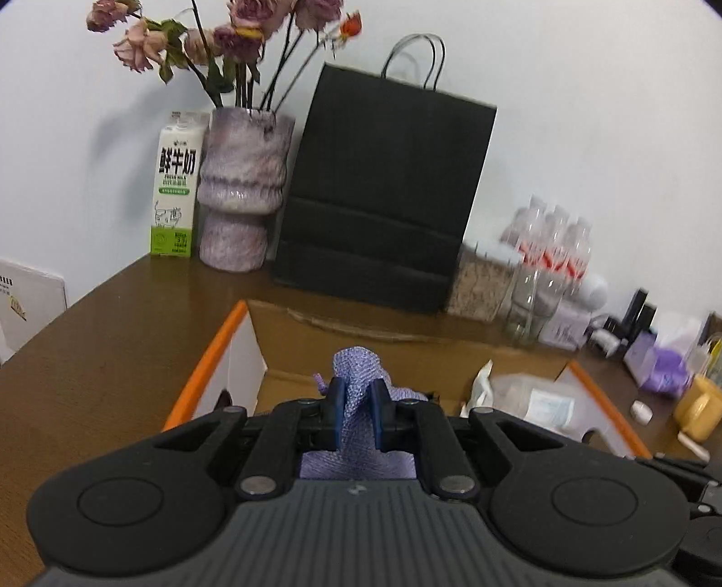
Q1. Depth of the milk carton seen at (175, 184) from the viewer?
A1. Looks like 44.6 cm.

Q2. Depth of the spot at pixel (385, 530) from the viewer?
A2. Looks like 4.6 cm.

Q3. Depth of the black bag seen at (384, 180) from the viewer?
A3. Looks like 44.8 cm.

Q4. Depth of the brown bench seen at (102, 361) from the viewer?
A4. Looks like 24.3 cm.

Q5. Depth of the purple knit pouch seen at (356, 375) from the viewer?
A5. Looks like 14.8 cm.

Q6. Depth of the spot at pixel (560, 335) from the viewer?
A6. Looks like 51.8 cm.

